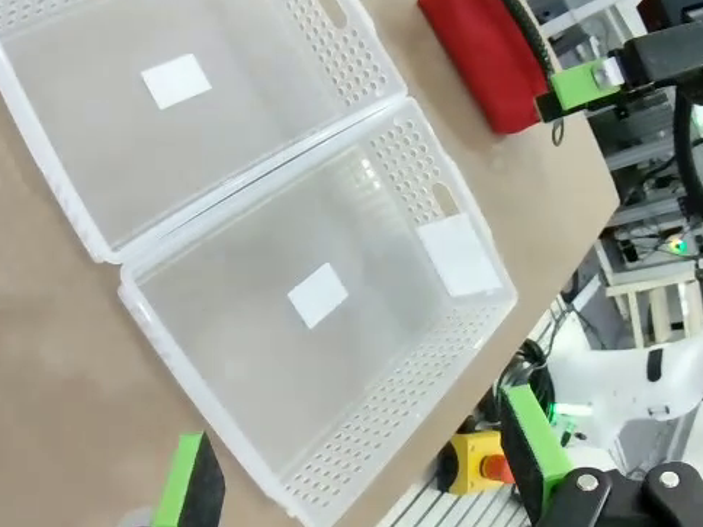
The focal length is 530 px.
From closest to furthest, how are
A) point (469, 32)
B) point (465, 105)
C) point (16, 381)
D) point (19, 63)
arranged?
point (16, 381), point (19, 63), point (469, 32), point (465, 105)

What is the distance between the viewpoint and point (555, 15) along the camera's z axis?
7.050 feet

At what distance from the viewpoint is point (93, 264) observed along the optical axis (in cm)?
33.0

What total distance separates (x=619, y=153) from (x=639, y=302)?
0.89 m

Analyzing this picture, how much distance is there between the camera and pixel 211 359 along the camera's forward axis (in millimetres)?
368

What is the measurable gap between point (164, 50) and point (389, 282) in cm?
28.2

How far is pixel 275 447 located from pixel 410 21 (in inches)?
18.90

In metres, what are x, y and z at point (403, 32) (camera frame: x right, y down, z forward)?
(0.059, -0.262, 0.560)

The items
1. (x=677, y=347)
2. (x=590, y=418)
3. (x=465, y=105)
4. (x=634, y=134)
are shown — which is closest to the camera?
(x=465, y=105)

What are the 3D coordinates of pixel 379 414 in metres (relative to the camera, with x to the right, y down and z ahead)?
(0.023, 0.120, 0.409)

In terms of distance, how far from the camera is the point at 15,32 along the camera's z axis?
1.003 ft

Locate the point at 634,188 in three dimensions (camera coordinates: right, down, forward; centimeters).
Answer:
(145.6, -39.2, 243.9)

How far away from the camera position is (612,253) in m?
2.56

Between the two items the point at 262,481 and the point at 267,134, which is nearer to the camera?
the point at 262,481

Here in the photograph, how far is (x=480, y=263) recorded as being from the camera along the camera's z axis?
0.48m

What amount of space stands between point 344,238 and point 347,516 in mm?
241

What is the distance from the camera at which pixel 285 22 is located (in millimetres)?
458

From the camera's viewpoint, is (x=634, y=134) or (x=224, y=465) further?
(x=634, y=134)

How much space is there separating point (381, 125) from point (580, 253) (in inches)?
16.00

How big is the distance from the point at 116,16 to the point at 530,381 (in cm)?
72.6

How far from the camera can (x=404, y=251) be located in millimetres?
499

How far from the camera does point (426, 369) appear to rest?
0.44 metres

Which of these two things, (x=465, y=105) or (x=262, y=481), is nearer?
(x=262, y=481)
